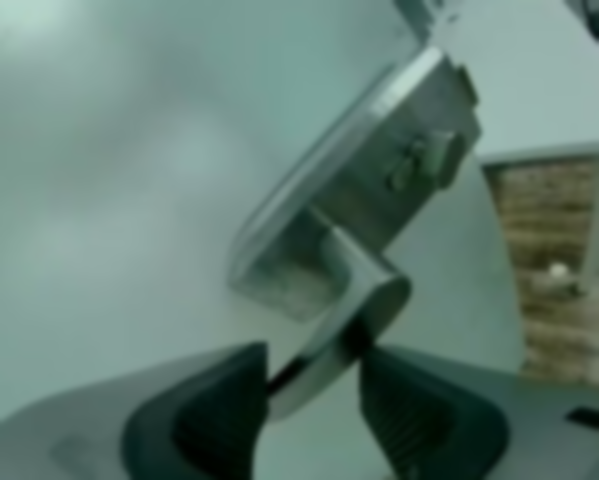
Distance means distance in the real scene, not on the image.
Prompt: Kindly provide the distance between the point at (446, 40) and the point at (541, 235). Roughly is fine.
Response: 919mm

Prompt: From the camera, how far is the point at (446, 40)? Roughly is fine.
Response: 741mm

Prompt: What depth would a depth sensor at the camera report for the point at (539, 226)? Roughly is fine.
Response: 796mm

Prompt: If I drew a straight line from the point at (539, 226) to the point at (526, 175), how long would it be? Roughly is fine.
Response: 312mm

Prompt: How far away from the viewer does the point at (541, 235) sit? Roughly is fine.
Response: 776mm

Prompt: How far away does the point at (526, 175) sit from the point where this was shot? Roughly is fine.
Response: 929mm

